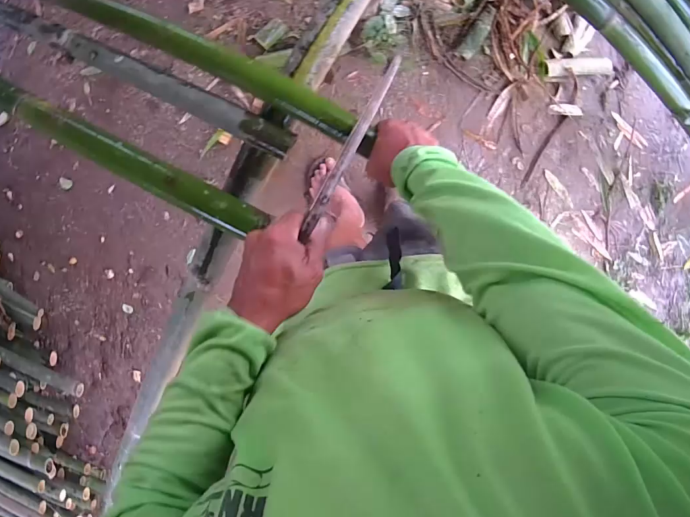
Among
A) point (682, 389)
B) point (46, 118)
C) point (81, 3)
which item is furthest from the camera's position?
point (46, 118)

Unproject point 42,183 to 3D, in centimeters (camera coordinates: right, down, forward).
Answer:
(-109.3, -26.1, 115.3)

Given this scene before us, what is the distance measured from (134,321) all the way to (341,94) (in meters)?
1.04

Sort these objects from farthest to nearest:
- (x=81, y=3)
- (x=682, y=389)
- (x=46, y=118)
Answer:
(x=46, y=118) → (x=81, y=3) → (x=682, y=389)

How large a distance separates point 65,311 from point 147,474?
134.0 centimetres

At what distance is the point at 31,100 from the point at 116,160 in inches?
8.71

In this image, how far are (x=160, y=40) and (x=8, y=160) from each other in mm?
1194

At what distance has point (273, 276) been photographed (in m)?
0.35

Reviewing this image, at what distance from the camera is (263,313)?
345 mm

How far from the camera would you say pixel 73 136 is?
20.47 inches

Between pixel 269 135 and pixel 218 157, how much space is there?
689 mm

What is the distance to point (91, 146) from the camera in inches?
20.63

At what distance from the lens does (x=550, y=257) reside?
27.5cm

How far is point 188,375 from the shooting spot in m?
0.33

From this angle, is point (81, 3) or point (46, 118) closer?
point (81, 3)

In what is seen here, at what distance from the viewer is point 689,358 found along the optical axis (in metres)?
0.17

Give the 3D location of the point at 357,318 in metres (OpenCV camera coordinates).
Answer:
(0.010, 0.050, 0.337)

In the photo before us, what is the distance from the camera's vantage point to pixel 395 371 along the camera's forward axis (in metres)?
0.26

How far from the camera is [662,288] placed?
1.39 metres

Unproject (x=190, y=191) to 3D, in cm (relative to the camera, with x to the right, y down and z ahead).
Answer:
(-21.9, -9.5, 54.2)

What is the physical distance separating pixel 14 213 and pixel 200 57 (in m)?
1.27

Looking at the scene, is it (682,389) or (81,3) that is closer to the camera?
(682,389)
